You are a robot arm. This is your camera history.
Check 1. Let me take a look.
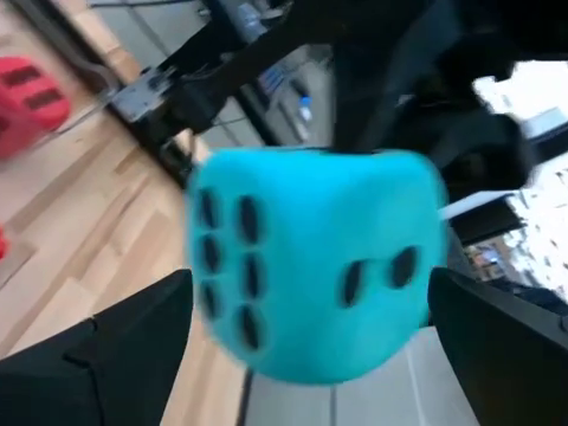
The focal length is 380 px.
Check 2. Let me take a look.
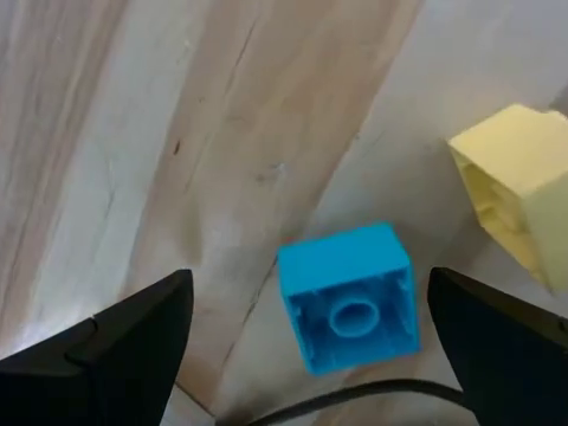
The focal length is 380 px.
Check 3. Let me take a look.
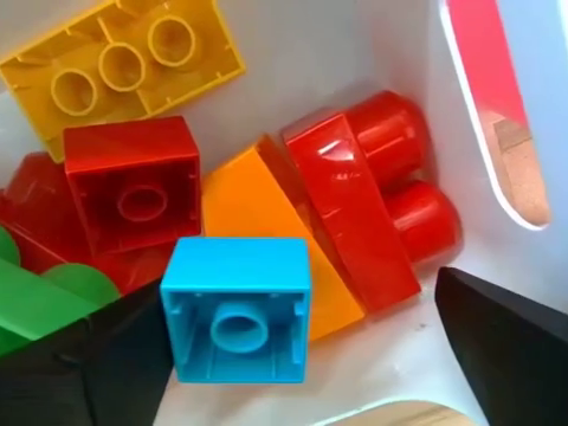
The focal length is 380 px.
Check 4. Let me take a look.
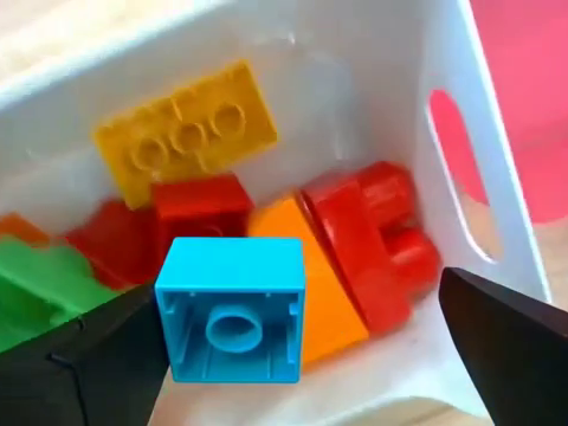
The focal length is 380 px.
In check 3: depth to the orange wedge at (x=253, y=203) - 111 mm
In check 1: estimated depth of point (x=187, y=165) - 705 mm
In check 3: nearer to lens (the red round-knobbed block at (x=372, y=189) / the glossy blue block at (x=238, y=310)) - the glossy blue block
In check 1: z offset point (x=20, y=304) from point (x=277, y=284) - 264 mm
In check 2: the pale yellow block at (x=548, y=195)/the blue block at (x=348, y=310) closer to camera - the pale yellow block
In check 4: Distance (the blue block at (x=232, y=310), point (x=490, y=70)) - 158 mm
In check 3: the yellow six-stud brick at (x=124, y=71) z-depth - 110 mm
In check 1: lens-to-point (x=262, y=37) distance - 523 mm
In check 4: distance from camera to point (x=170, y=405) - 195 mm
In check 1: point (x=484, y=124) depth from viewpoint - 182 mm
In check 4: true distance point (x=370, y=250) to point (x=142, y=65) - 120 mm
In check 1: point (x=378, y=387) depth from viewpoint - 2935 mm
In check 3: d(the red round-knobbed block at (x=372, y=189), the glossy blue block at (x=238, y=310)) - 52 mm
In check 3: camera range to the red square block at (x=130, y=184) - 103 mm
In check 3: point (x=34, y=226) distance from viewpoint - 114 mm
